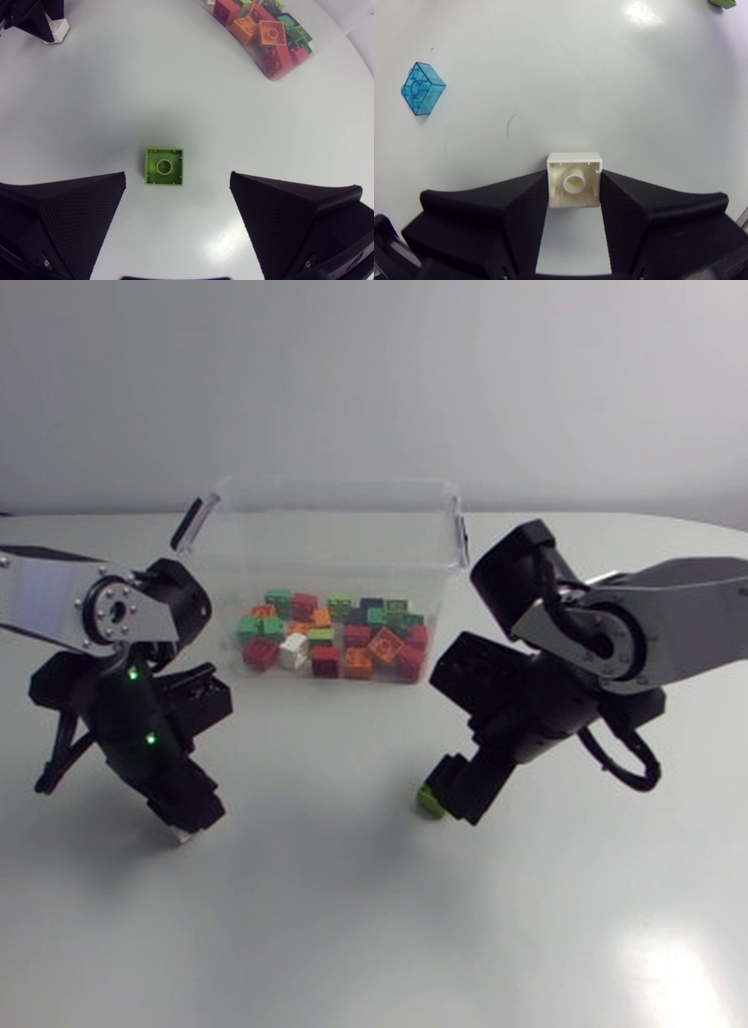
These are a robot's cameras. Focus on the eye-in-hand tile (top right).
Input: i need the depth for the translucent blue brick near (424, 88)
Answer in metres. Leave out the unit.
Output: 0.100
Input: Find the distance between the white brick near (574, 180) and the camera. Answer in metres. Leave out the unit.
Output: 0.100
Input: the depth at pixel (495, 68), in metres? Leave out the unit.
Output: 0.115
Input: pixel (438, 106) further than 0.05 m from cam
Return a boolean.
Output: True
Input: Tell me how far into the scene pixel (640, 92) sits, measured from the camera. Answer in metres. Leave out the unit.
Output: 0.116
